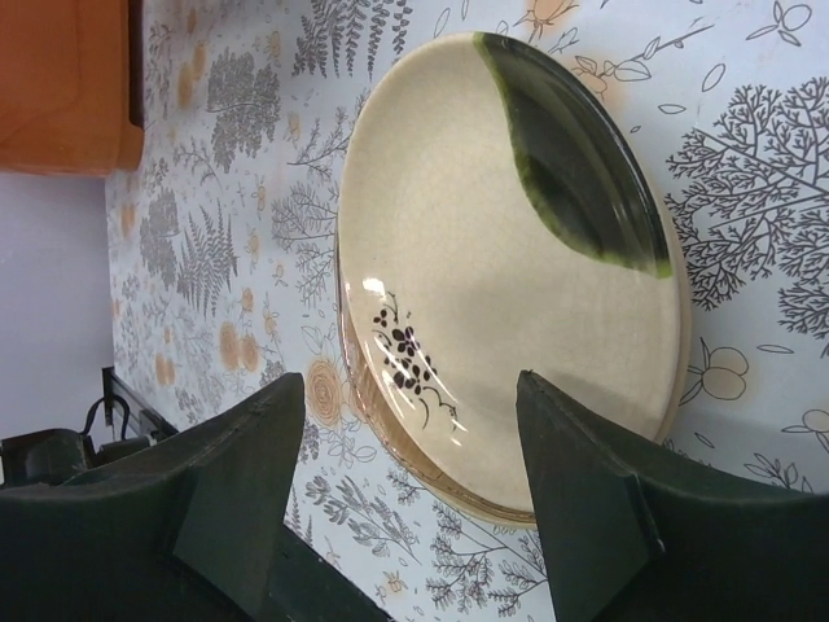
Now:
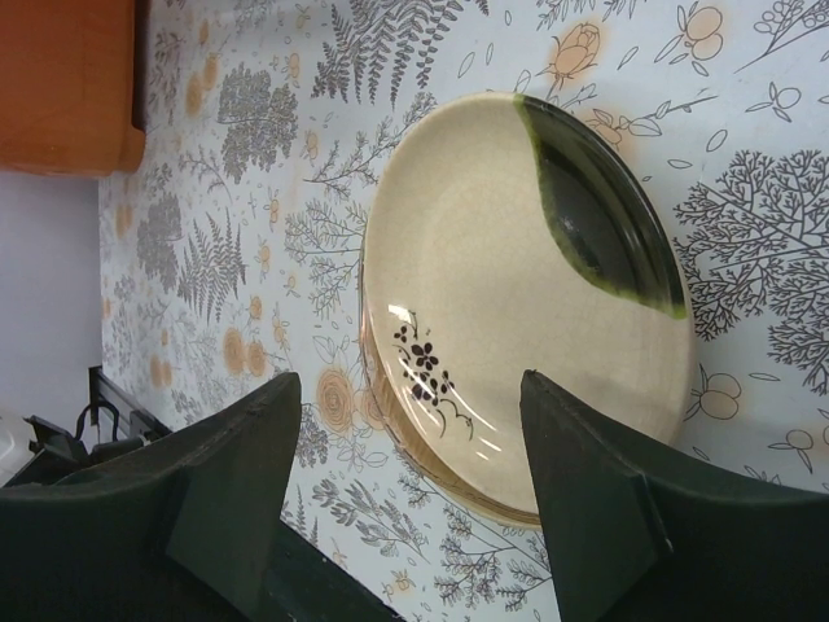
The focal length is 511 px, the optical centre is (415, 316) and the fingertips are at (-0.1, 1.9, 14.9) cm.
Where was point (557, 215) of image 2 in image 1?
[532, 173]
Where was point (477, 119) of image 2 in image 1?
[441, 70]
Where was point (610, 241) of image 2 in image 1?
[590, 197]
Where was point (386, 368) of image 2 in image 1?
[366, 355]
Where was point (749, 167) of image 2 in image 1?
[751, 105]
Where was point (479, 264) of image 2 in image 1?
[455, 236]
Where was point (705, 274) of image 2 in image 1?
[704, 233]
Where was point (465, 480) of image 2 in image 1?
[449, 475]
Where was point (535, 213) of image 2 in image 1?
[509, 172]
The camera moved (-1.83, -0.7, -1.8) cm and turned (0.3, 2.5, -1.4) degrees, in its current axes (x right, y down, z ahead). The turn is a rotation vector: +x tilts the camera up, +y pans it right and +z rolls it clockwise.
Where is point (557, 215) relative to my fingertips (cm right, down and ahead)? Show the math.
In image 1: (532, 173)
Lens distortion: small
With the camera's turn undone = (532, 173) rotated by (-0.3, -2.5, 1.4) degrees = (512, 180)
Disparity in x = 512 − 557 = -45 px
Pixels from centre = 512 − 415 = 97 px
Depth = (focal length × move right − pixels from centre × move ahead) / disparity = (511 × (-1.83) − 97 × (-1.8)) / (-45) = (-935.13 − (-174.6)) / (-45) = -760.53 / (-45) = 16.9 cm
Right of the camera = (x − centre x) × depth / focal length = (557 − 415) × 16.9 / 511 = 4.7 cm
Down from the camera = (y − centre y) × depth / focal length = (215 − 316) × 16.9 / 511 = -3.3 cm
From the fingertips = (right, down, depth) − fingertips = (4.7, -3.3, 16.9) − (-0.1, 1.9, 14.9) = (4.8, -5.2, 2.0) cm
Between the fingers? no
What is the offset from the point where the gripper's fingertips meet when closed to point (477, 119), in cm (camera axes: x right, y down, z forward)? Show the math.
In image 1: (441, 70)
Lens distortion: small
With the camera's turn undone = (441, 70) rotated by (-0.3, -2.5, 1.4) degrees = (425, 74)
Disparity in x = 425 − 477 = -52 px
Pixels from centre = 425 − 415 = 10 px
Depth = (focal length × move right − pixels from centre × move ahead) / disparity = (511 × (-1.83) − 10 × (-1.8)) / (-52) = (-935.13 − (-18)) / (-52) = -917.13 / (-52) = 17.6 cm
Right of the camera = (x − centre x) × depth / focal length = (477 − 415) × 17.6 / 511 = 2.1 cm
Down from the camera = (y − centre y) × depth / focal length = (119 − 316) × 17.6 / 511 = -6.8 cm
From the fingertips = (right, down, depth) − fingertips = (2.1, -6.8, 17.6) − (-0.1, 1.9, 14.9) = (2.2, -8.7, 2.7) cm
Between the fingers? no
